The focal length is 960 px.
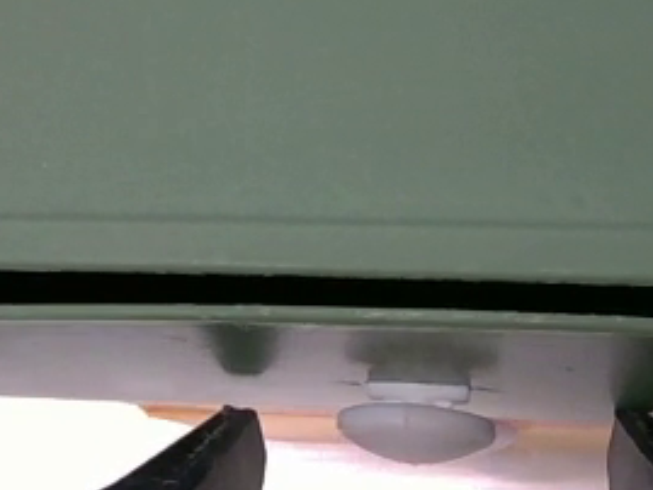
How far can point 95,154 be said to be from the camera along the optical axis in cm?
11.7

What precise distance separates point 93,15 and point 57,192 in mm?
23

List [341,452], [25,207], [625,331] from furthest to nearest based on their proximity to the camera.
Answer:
[341,452] → [25,207] → [625,331]

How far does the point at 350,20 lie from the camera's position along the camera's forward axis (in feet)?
0.374

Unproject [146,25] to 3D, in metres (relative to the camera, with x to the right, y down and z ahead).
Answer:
(-0.021, -0.026, 0.120)

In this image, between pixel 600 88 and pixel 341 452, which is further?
pixel 341 452

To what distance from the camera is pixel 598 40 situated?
0.348ft

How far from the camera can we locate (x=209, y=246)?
109 mm

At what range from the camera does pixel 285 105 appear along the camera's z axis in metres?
0.113

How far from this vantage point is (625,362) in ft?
0.348

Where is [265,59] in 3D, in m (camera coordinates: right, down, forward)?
(-0.007, -0.022, 0.115)

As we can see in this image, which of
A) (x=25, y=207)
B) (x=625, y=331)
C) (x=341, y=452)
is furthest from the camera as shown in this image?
(x=341, y=452)

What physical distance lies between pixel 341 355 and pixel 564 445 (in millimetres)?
204

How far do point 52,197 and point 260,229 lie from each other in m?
0.026

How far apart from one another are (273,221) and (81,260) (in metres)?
0.022

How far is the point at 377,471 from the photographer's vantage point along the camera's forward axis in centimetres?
31.0

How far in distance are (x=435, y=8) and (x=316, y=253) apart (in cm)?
3.2

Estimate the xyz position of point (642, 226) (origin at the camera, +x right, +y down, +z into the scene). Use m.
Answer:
(0.033, -0.002, 0.099)

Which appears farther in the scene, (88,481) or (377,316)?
(88,481)

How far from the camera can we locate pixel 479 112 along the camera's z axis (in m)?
0.107

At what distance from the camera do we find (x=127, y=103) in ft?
0.387

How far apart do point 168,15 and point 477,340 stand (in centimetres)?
5.5

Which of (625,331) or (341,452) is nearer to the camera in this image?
(625,331)
